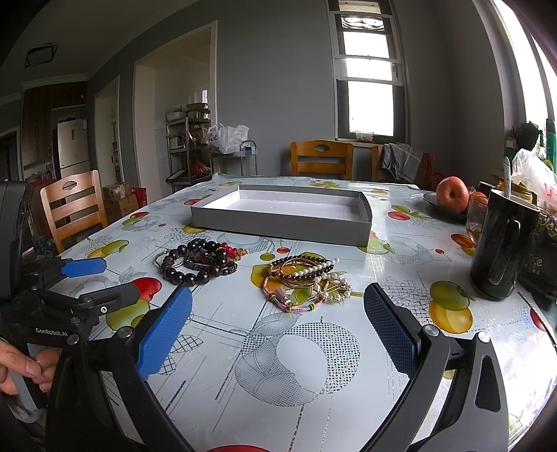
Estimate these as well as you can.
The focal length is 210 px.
Now determine: pixel <339, 153> or the shallow grey box at <278, 221>, which is farther from the camera? pixel <339, 153>
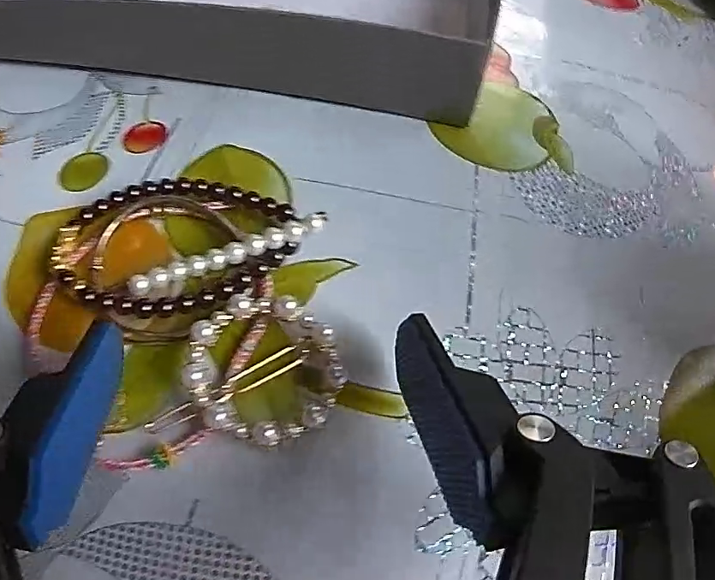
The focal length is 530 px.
Now determine: the table at <560, 253> or pixel <70, 464>, which is farther from the camera? the table at <560, 253>
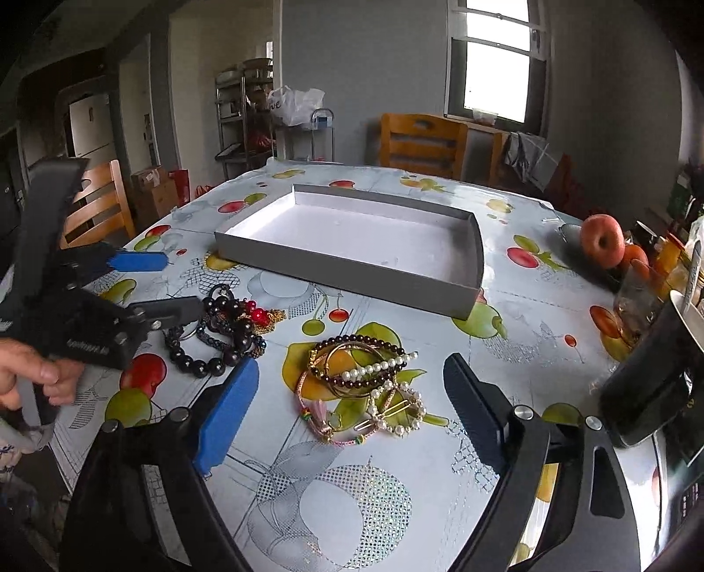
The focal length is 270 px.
Now determine: the dark beads at <225, 330> or the grey shallow box at <352, 273>, which is farther from the camera? the grey shallow box
